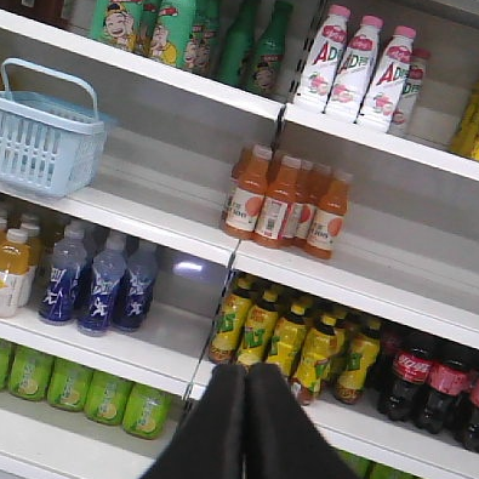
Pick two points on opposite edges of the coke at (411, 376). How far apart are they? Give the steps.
Physical size ≈ 7.4 cm
Edge pixels: (391, 369), (424, 382)
Size in pixels = √((424 - 391)² + (382 - 369)²) = 35 px
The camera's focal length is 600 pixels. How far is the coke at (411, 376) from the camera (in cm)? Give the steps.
Distance = focal length · physical size / size in pixels = 600 · 7.4 / 35 = 126.9 cm
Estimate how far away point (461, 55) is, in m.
1.340
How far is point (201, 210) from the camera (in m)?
1.413
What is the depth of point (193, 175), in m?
1.477
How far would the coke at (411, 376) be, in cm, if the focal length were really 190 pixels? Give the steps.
Distance = focal length · physical size / size in pixels = 190 · 7.4 / 35 = 40.2 cm
